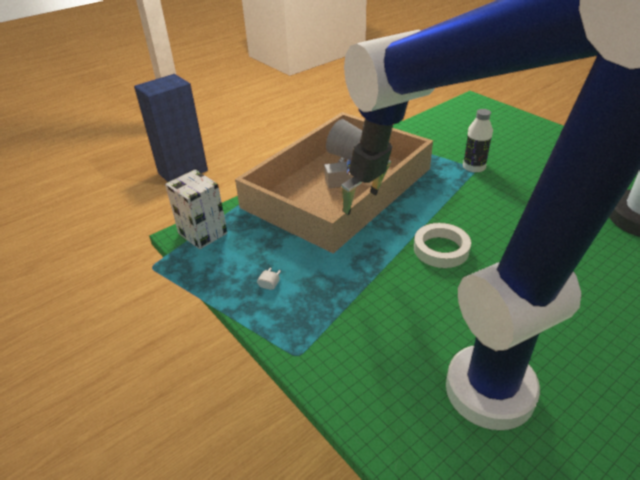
**Depth of the charger at (268, 279) from the viewer in cm? Number only.**
93.7

**Depth of the block at (336, 174) from the viewer in cm? Number only.**
116.6

**Depth of the box at (197, 208) from the viewer in cm? Number only.**
99.0

